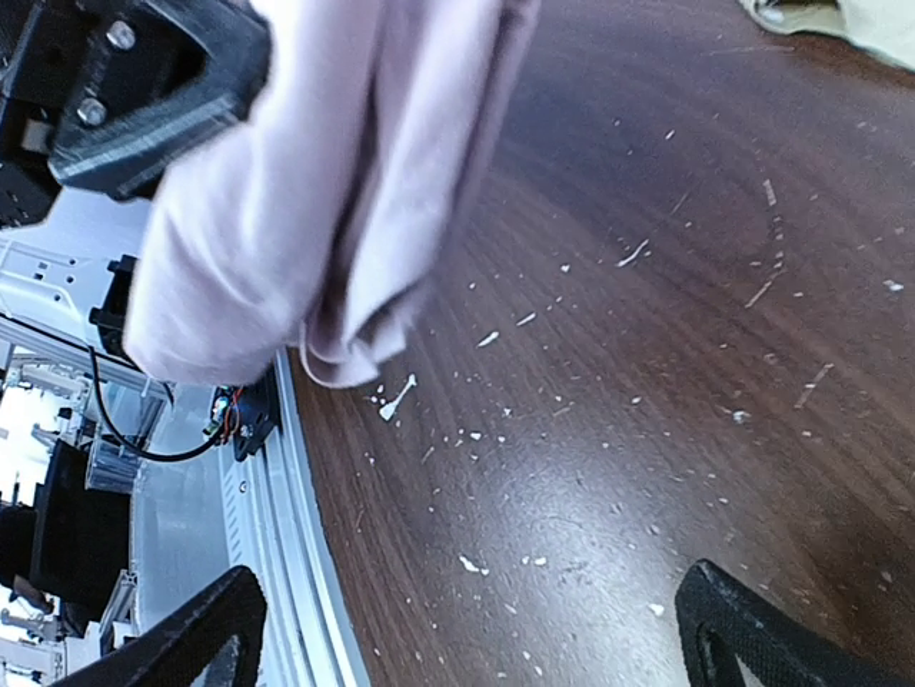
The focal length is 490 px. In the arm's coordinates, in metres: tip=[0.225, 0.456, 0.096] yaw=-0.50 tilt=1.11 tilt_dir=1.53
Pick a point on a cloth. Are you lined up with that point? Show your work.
Cloth: at (300, 229)
Where the gripper would land if it went straight down: (632, 587)
Gap right in the picture: about 0.012 m, after correcting for the viewing angle (in raw pixels, the point is left of the landing spot)
Gap up in the picture: about 0.058 m
Picture right, in the arm's axes = (cos(yaw), sin(yaw)) = (cos(-0.50), sin(-0.50)) = (0.878, -0.479)
Picture up, in the arm's axes = (-sin(yaw), cos(yaw)) = (0.479, 0.878)
Move = gap right * picture right + gap up * picture up = 0.012 * (0.878, -0.479) + 0.058 * (0.479, 0.878) = (0.038, 0.045) m
New position = tip + move = (0.225, 0.456) + (0.038, 0.045) = (0.263, 0.501) m
Length of the move = sqrt(0.038^2 + 0.045^2) = 0.059 m
Lined up (within 0.02 m)? 0.059 >= 0.02, so no
